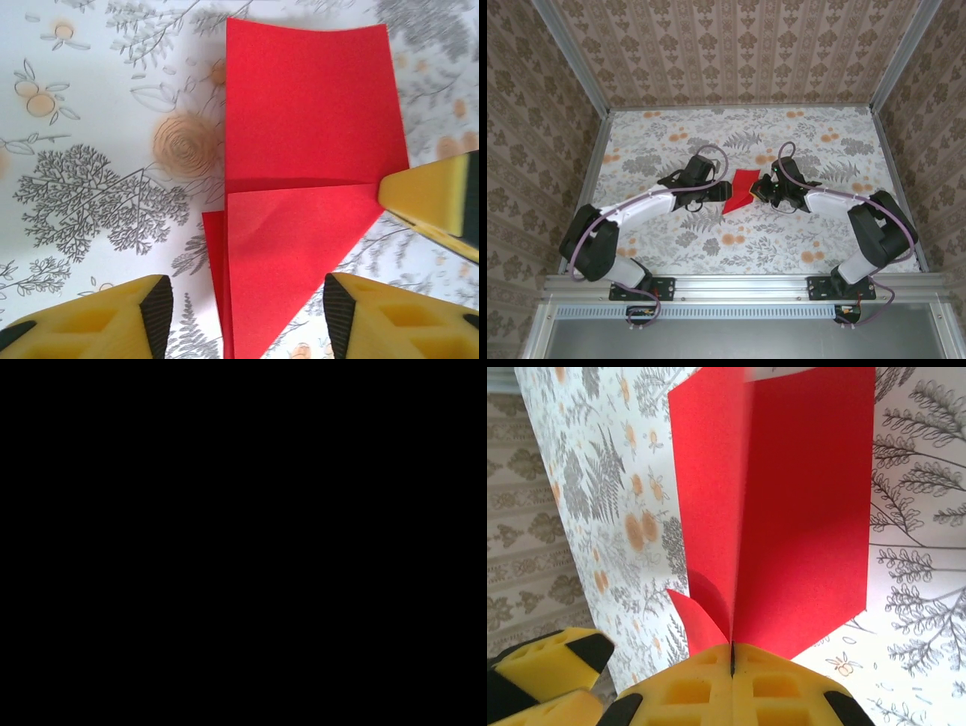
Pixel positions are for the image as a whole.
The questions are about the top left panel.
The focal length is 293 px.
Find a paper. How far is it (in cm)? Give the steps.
Pixel: (306, 112)
Edge pixels: (300, 309), (313, 31)
Span in the image = √((313 − 300)² + (309 − 31)²) = 278 px
Actual span ≈ 16.0 cm
Distance = focal length × actual span / span in the image = 293 × 16.0 / 278 = 16.9 cm
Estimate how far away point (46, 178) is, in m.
0.147
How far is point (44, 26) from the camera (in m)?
0.152
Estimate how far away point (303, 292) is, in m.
0.155
